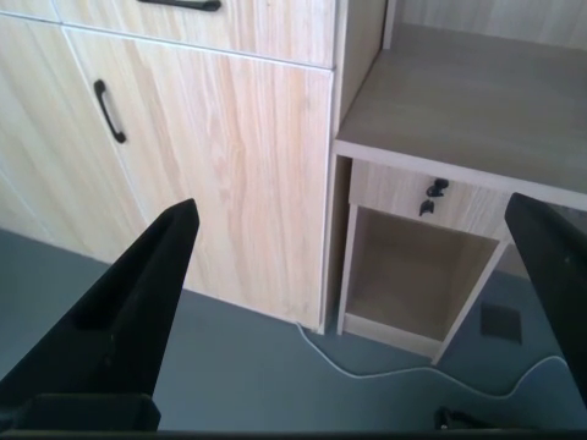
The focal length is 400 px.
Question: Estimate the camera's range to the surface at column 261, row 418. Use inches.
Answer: around 38.5 inches

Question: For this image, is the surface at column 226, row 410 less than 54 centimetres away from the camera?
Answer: nope

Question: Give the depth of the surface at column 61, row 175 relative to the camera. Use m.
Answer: around 0.927 metres

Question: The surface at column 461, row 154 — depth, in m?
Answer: around 0.591 metres

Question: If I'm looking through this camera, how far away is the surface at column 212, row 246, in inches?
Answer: around 36.7 inches

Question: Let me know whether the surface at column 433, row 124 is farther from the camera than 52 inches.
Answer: nope

